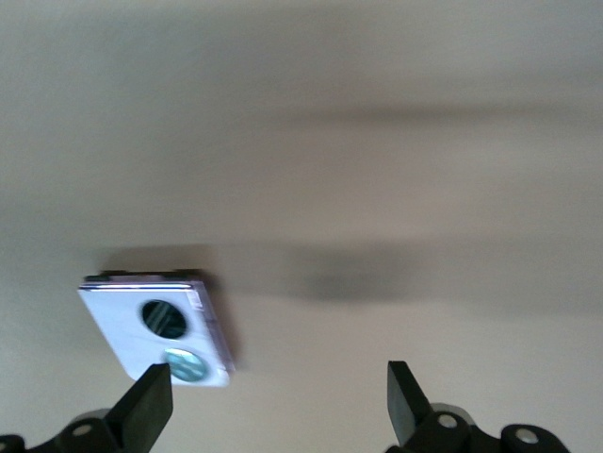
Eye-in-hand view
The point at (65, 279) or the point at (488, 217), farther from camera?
the point at (65, 279)

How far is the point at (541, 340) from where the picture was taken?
19.8 cm

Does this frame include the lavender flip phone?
yes

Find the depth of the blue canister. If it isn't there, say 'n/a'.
n/a

